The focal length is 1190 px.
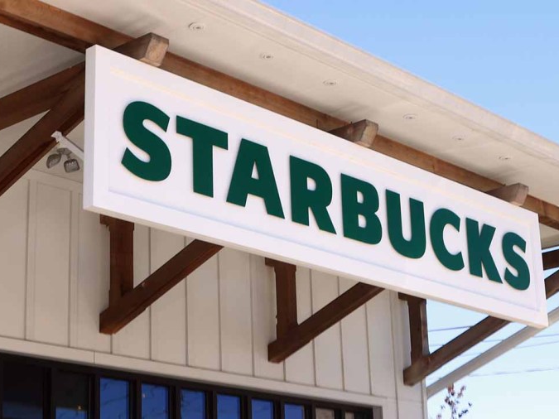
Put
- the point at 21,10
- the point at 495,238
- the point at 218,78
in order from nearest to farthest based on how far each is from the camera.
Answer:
1. the point at 21,10
2. the point at 218,78
3. the point at 495,238

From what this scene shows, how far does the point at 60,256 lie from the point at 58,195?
1.47 ft

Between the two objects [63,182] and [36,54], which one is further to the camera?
[63,182]

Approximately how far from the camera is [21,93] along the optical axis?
6.55m

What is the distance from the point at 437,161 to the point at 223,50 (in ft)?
7.49

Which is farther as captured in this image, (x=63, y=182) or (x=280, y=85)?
(x=63, y=182)

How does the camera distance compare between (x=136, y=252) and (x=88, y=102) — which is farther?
(x=136, y=252)

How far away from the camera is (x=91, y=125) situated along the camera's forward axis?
5639mm

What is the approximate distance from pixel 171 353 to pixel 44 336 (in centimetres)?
109

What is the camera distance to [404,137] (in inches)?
302

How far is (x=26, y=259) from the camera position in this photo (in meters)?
7.98

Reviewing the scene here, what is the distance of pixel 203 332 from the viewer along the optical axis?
29.3 feet

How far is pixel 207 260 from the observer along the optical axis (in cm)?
856

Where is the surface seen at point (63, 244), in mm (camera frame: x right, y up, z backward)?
(-1498, -244, -8261)

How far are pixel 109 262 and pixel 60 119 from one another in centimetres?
244

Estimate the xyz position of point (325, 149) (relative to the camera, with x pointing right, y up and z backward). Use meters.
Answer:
(0.26, 0.35, -6.86)

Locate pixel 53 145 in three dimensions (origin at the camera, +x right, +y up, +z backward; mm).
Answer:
(-1229, 349, -6480)

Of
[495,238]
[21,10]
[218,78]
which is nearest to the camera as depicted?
[21,10]

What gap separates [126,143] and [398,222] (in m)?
2.05

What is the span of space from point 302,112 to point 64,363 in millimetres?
2443

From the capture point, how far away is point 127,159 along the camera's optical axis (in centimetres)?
575

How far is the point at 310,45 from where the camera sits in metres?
6.31

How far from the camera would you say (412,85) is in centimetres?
695
